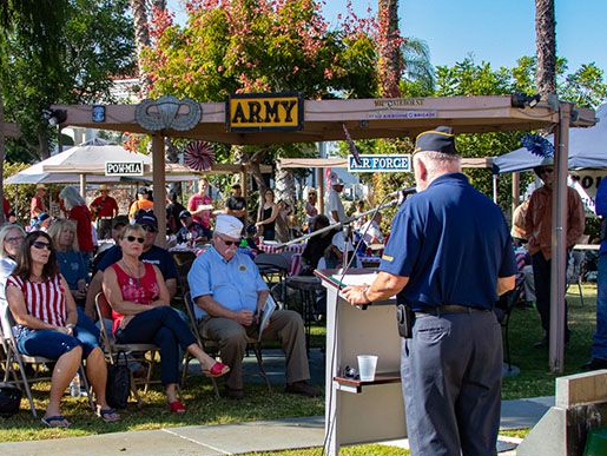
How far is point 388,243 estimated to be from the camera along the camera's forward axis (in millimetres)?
5075

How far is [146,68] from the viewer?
81.1 ft

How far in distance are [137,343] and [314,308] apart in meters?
4.63

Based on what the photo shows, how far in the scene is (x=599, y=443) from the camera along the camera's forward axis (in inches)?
255

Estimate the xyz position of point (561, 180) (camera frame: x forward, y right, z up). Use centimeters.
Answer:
(1055, 247, 45)

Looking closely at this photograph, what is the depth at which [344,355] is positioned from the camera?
564 cm

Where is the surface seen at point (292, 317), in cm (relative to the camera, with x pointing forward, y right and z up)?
(935, -9, -77)

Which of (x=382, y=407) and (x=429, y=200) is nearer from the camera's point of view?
(x=429, y=200)

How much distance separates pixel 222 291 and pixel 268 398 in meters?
1.01

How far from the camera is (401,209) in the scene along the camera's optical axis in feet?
16.6

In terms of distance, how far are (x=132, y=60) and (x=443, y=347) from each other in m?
39.5

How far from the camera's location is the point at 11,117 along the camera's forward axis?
39.7 m

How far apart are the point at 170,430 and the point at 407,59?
129ft

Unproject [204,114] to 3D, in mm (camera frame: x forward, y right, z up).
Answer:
(10757, -981, 1119)

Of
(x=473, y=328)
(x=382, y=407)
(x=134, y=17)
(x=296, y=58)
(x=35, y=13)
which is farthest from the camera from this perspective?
(x=134, y=17)

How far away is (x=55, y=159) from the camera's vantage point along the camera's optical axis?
22385 millimetres

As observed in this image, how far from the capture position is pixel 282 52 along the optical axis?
21592 millimetres

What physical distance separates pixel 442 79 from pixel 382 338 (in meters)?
23.1

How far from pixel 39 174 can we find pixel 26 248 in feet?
53.7

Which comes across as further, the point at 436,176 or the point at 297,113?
the point at 297,113

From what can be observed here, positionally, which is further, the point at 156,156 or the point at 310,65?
the point at 310,65

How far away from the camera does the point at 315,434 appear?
25.0 feet

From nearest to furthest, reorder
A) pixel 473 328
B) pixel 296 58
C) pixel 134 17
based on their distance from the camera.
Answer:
pixel 473 328, pixel 296 58, pixel 134 17
